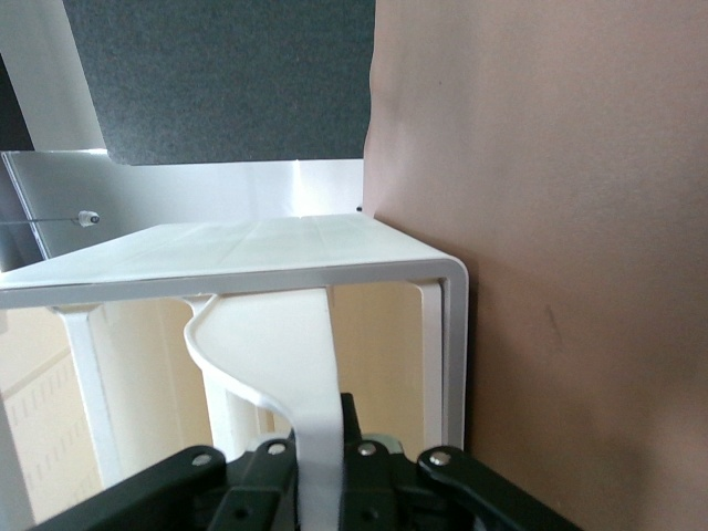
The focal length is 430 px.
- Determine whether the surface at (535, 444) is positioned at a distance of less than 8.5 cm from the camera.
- No.
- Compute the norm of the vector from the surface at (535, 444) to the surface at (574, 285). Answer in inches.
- 3.3 in.
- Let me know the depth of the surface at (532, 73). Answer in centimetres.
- 18.4 cm.
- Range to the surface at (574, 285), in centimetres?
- 16.4 cm.
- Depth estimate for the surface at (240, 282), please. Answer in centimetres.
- 23.8 cm.
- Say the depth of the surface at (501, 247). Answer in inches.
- 8.8 in.
